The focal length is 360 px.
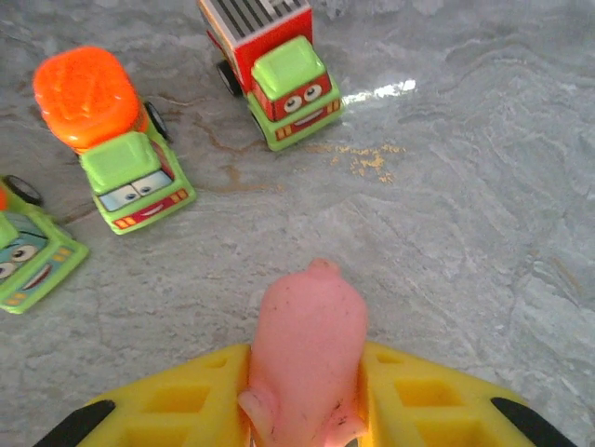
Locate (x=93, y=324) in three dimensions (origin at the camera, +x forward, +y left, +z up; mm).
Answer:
(123, 70, -34)

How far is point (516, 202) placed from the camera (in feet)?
0.405

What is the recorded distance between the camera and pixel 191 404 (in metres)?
0.073

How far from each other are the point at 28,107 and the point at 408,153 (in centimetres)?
14.8

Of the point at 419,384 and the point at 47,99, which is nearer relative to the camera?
the point at 419,384

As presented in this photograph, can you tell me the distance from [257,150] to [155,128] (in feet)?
0.117

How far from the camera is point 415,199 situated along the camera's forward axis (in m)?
0.126

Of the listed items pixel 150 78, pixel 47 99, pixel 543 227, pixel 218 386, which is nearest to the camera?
pixel 218 386

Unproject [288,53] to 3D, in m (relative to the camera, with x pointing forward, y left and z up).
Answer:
(0.106, 0.003, 0.050)

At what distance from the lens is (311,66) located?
10.7cm

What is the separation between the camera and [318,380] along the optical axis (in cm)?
8.0

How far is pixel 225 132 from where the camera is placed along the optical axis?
5.31 inches

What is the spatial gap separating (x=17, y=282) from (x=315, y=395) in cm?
9.9

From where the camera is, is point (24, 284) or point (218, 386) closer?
point (218, 386)

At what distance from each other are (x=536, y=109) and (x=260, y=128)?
3.92 inches

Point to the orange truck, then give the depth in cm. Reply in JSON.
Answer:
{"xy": [112, 140], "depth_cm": 10.3}

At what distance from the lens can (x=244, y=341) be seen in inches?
4.70

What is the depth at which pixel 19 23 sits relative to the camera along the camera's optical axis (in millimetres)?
150
